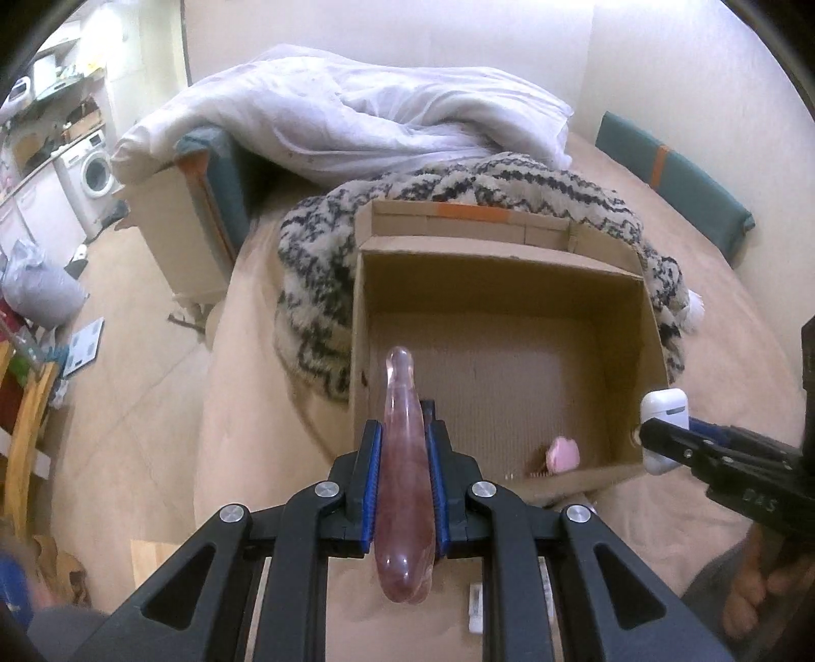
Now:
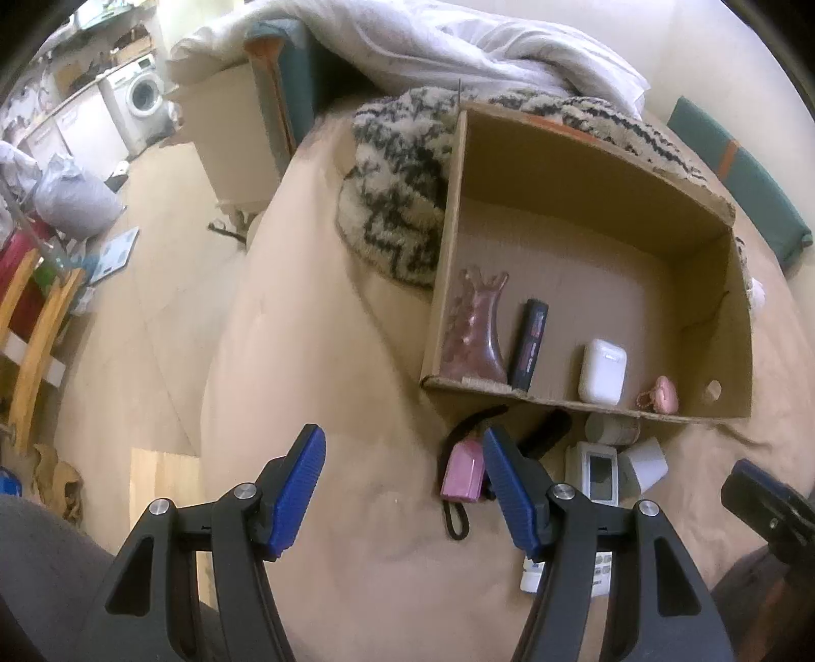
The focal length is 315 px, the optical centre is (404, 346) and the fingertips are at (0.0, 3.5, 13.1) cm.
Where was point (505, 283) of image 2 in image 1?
[418, 393]
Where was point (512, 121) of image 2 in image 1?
[403, 253]
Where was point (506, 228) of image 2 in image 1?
[418, 336]
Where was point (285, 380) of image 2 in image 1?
[256, 492]
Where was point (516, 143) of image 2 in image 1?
[412, 268]
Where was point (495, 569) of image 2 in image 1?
[445, 617]
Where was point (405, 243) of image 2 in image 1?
[332, 369]
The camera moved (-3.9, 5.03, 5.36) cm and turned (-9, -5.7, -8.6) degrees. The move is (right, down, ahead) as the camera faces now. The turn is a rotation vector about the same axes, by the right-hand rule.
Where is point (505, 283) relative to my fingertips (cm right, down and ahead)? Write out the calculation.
In image 1: (418, 393)
Lens distortion: small
Corrected for the turn = (418, 393) rotated by (9, 5.7, 8.6) degrees = (446, 347)
Disparity in y = 347 - 283 = 64 px
Pixels from centre = 347 - 346 = 1 px
Depth = (focal length * move down - pixels from centre * move ahead) / disparity = (315 * 5.03 - 1 * 5.36) / 64 = (1584.45 - 5.36) / 64 = 1579.09 / 64 = 24.7 cm
Right of the camera ≈ 8.4 cm
Down from the camera ≈ -5.1 cm
Offset = (right, down, depth) - fingertips = (8.4, -5.1, 24.7) - (0.0, 3.5, 13.1) = (8.4, -8.6, 11.6) cm
Between the fingers? no
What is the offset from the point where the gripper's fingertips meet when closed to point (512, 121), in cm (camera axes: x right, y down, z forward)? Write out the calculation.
In image 1: (403, 253)
Lens distortion: too large to triangulate
Estimated depth ≈ 16.4 cm
Right of the camera ≈ 7.3 cm
Down from the camera ≈ -15.3 cm
Offset = (right, down, depth) - fingertips = (7.3, -15.3, 16.4) - (0.0, 3.5, 13.1) = (7.3, -18.8, 3.3) cm
Between the fingers? no
